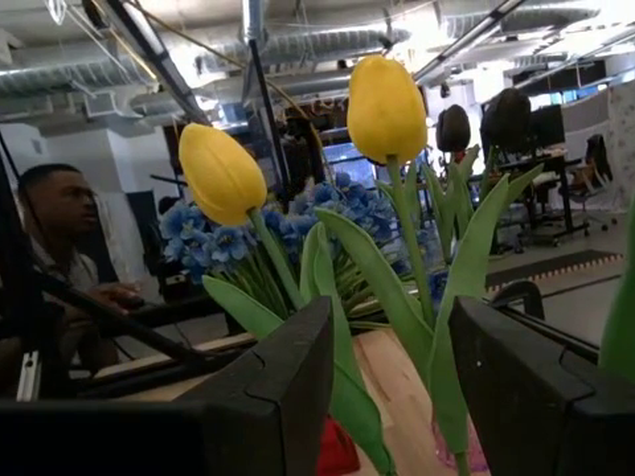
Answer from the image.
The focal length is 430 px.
Prompt: Camera distance of pixel column 585, row 296 (mm)?
Response: The camera sees pixel column 585, row 296 at a depth of 2810mm.

Prompt: Please report the distance between the lens and pixel column 142, row 384. I need it in mm.
Response: Along the camera's viewing axis, pixel column 142, row 384 is 733mm out.

Prompt: Give me the depth of pixel column 509, row 456. I need it in mm.
Response: The distance from the camera to pixel column 509, row 456 comes out to 72mm.

Prompt: What's the camera's distance to pixel column 314, row 372 (mm)?
Response: Pixel column 314, row 372 appears at a camera distance of 76mm.

Prompt: I want to know how far pixel column 508, row 93 is from the camera. I need it in mm.
Response: The distance between the lens and pixel column 508, row 93 is 330mm.

